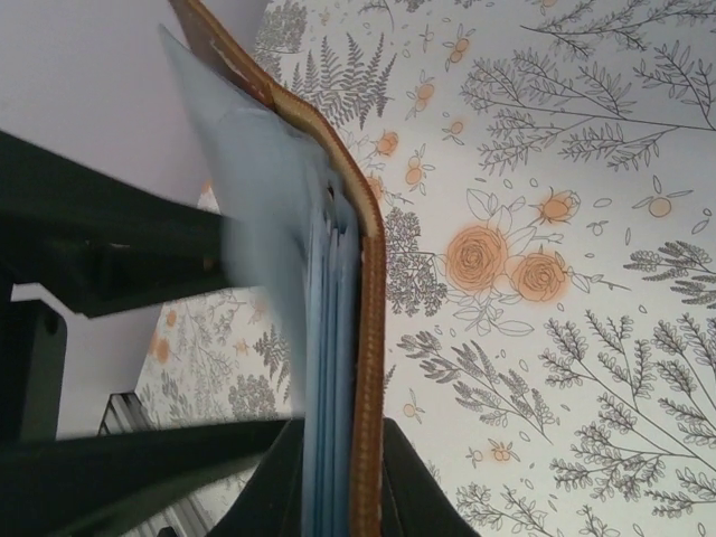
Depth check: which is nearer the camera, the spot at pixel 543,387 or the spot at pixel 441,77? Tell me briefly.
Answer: The spot at pixel 543,387 is closest.
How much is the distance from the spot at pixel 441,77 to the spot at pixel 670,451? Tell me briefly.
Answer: About 10.0 in.
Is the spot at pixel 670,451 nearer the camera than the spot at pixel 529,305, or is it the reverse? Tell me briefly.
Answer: The spot at pixel 670,451 is in front.
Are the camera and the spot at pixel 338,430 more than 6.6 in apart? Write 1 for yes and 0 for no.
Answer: 0
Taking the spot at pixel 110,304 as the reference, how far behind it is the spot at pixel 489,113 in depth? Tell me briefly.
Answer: Something like 6.4 in.
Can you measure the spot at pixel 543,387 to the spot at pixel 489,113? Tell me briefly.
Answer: Roughly 6.6 in in a straight line.
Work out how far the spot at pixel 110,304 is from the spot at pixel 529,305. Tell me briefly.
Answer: That's roughly 8.3 in.
